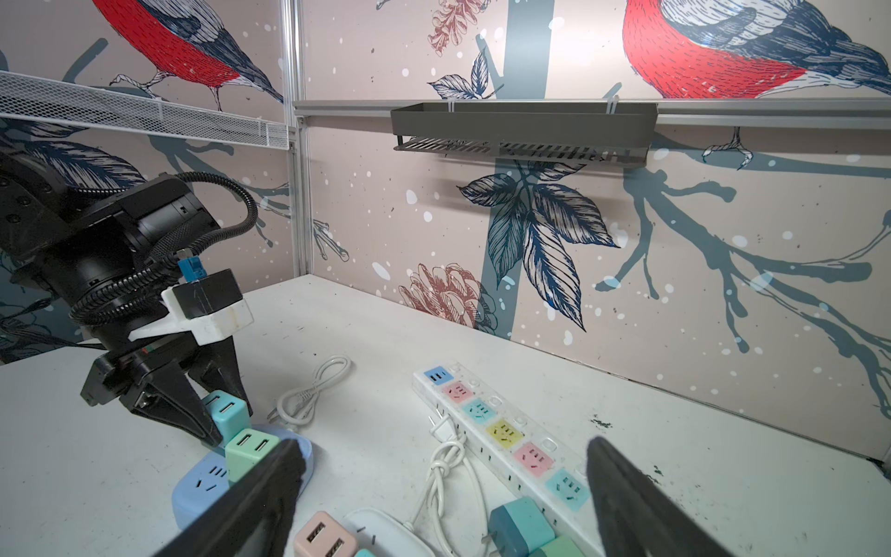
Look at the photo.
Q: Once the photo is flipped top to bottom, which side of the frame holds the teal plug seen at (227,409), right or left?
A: left
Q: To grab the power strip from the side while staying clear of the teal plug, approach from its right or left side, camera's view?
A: right
